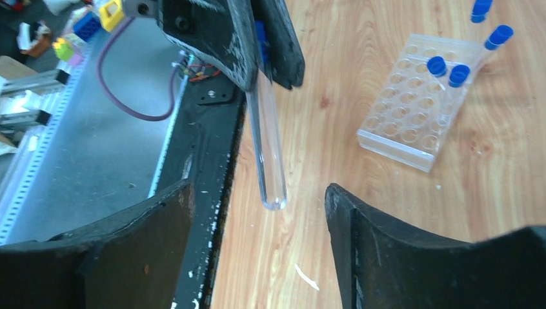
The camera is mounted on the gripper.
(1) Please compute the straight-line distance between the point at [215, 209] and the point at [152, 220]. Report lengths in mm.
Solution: 273 mm
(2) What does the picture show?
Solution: A black gripper holds a clear tube above a wooden surface, with a clear rack and blue-capped tubes to the right and some clutter at the upper left.
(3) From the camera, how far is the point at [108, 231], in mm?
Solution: 79 mm
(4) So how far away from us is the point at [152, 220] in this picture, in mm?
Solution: 96 mm
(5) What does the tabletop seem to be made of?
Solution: Light wood or wood laminate
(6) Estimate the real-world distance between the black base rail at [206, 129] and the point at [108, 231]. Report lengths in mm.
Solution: 350 mm
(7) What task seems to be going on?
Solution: Handling capped tubes with robot grippers
